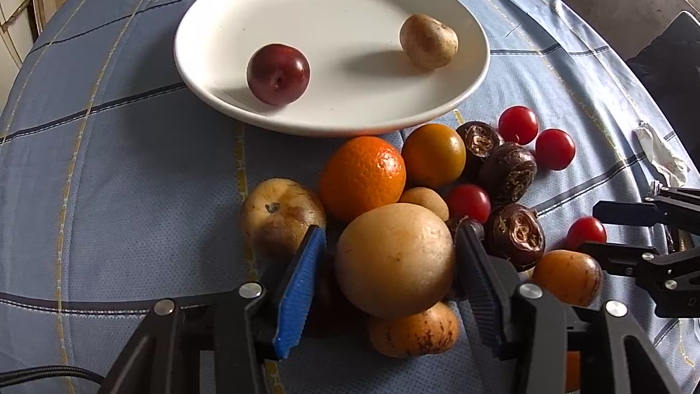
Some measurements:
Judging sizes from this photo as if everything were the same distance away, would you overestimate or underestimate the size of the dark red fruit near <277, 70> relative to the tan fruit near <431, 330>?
Underestimate
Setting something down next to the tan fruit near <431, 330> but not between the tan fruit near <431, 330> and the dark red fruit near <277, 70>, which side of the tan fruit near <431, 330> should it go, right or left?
Right
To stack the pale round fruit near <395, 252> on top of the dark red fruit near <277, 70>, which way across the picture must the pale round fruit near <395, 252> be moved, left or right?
Left
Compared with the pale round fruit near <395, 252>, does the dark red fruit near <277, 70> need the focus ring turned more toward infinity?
Yes
